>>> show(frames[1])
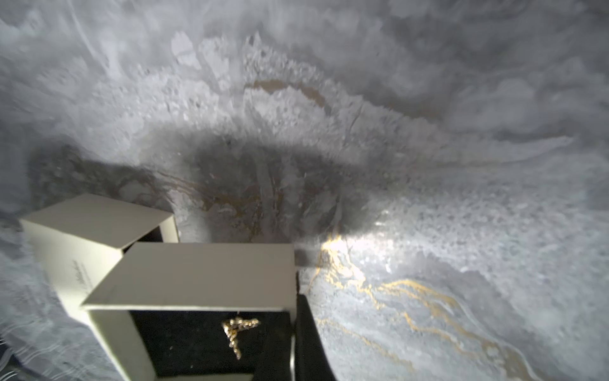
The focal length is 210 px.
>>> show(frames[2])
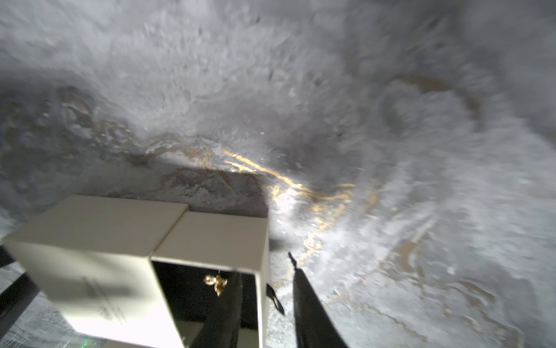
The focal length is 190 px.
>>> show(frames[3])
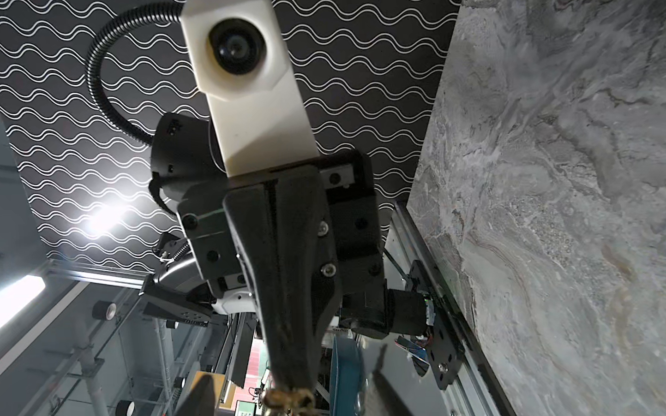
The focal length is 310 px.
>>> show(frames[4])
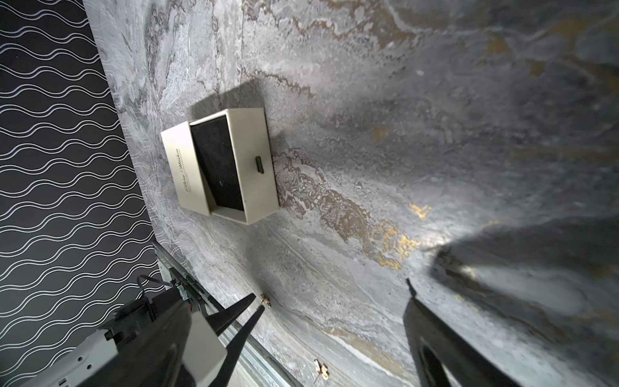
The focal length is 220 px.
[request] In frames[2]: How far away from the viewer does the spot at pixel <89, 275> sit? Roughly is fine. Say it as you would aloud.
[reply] Ninety-three millimetres
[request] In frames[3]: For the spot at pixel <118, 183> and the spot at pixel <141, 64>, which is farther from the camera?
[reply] The spot at pixel <118, 183>
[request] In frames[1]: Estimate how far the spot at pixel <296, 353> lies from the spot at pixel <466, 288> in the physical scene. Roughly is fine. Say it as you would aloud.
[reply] Eighty-five millimetres
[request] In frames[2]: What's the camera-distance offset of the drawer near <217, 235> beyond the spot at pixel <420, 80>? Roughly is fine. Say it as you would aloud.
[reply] Twenty-two millimetres
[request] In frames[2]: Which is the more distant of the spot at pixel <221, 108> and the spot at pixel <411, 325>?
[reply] The spot at pixel <411, 325>
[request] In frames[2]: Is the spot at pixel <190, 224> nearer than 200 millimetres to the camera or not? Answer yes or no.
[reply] Yes
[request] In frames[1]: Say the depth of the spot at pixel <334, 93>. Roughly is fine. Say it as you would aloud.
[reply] Eighty-eight millimetres
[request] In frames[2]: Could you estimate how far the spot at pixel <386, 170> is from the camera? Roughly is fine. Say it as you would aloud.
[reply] Ninety-one millimetres
